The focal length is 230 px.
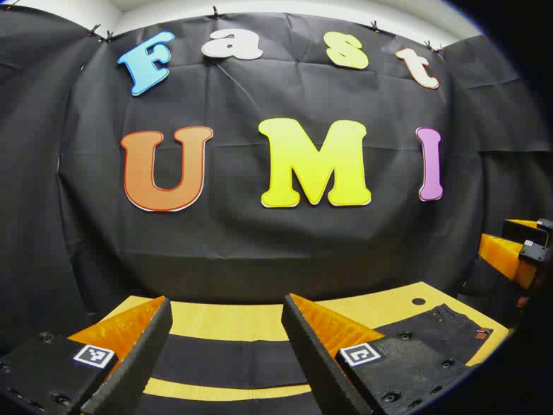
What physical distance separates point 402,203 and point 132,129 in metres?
0.992

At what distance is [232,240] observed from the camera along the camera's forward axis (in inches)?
25.87

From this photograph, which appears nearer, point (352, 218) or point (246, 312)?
point (246, 312)

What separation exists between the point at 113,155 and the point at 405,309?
3.612 feet

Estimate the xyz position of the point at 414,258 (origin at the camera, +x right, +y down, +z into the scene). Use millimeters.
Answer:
(560, 219, 762)

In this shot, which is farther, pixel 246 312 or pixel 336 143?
pixel 336 143

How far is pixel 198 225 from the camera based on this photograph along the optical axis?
0.644 metres

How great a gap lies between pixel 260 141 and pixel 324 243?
0.411 meters

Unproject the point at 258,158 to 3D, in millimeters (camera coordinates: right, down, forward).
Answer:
(-51, -170, 680)

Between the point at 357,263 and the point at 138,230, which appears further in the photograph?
the point at 357,263

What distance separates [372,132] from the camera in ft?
2.389

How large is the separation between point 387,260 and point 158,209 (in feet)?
2.636

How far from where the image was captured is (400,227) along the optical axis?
0.740 m

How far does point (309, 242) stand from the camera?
68.8 cm

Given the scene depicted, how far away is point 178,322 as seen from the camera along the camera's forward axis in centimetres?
46.5

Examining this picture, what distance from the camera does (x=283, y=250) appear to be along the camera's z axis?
0.680 meters

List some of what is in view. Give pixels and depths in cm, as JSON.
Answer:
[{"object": "black cloth wall", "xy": [232, 232], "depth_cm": 65.9}, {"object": "wooden table", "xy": [232, 321], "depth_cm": 50.6}]

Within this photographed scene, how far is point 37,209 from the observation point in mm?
431
